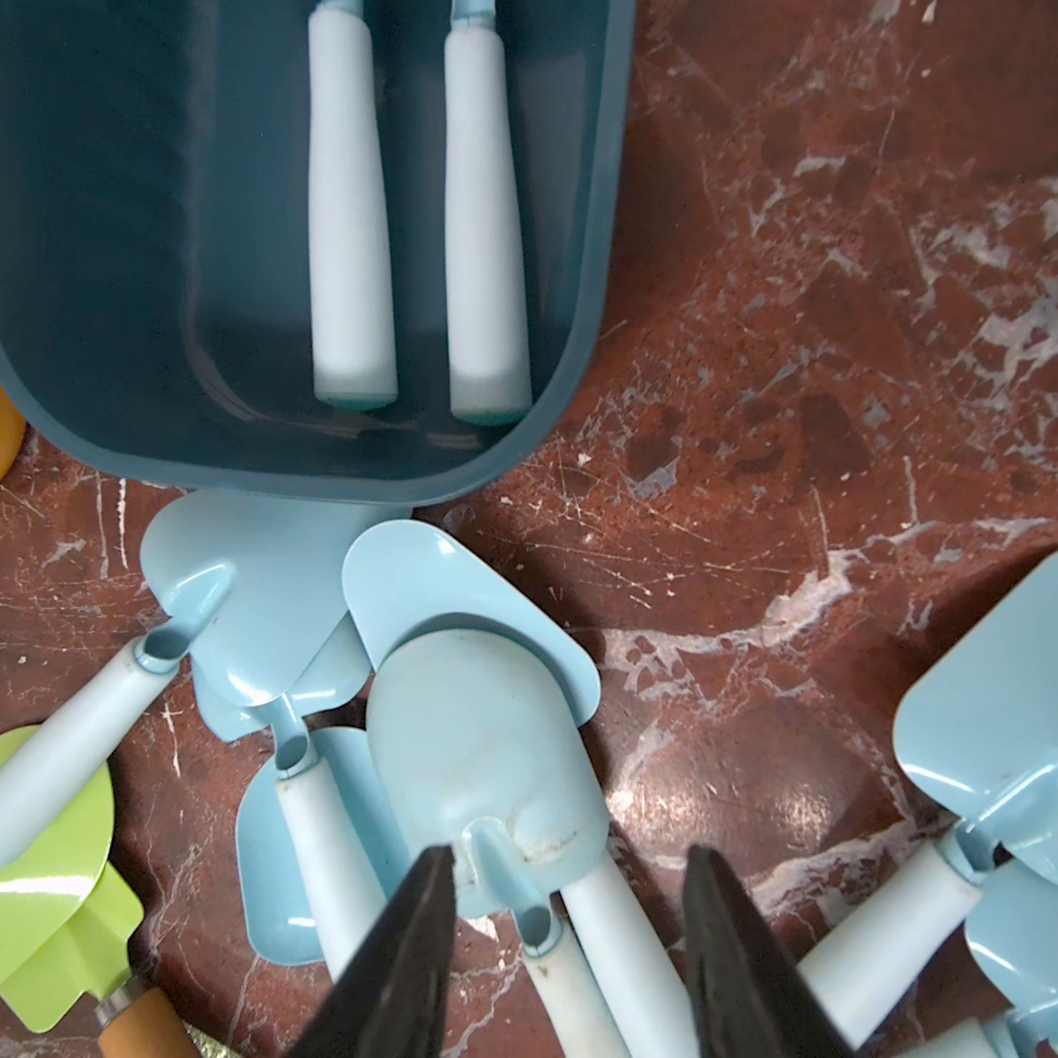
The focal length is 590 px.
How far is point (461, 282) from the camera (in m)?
0.178
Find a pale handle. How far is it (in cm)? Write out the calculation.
Location: (640, 982)
Edges: (596, 978), (664, 947)
Apparent span = sqrt((664 - 596)^2 + (978 - 947)^2) = 75 px
Actual span ≈ 2.4 cm
Distance from the camera = focal length * actual span / apparent span = 590 * 2.4 / 75 = 18.9 cm
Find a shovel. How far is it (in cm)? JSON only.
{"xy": [1028, 725], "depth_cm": 17.3}
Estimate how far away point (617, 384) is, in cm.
19.9
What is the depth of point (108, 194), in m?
0.182
